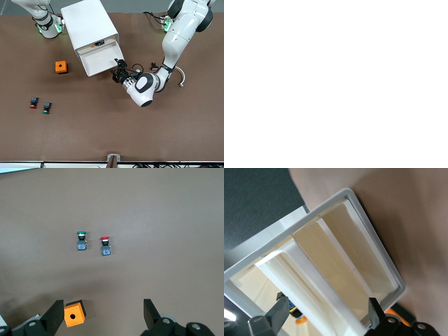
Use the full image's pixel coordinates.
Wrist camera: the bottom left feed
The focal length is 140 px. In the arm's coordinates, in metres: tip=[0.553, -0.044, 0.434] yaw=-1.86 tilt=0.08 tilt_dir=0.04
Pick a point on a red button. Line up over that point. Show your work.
Red button: pixel (105, 246)
Spot straight below the gripper: (112, 261)
Offset right in the image ≈ -0.026 m
Offset up in the image ≈ 0.069 m
Image right, in the arm's axes = (cos(yaw), sin(yaw)) = (cos(-1.86), sin(-1.86)) = (-0.285, -0.958)
Image up, in the arm's axes = (-sin(yaw), cos(yaw)) = (0.958, -0.285)
Move = offset right × image right + offset up × image up = -0.026 × (-0.285, -0.958) + 0.069 × (0.958, -0.285) = (0.074, 0.005) m
Goal = tip + move = (0.553, -0.044) + (0.074, 0.005) = (0.627, -0.039) m
Length of the move = √(0.074² + 0.005²) = 0.074 m
Lined up before moving (within 0.02 m)? 0.074 ≥ 0.02, so no
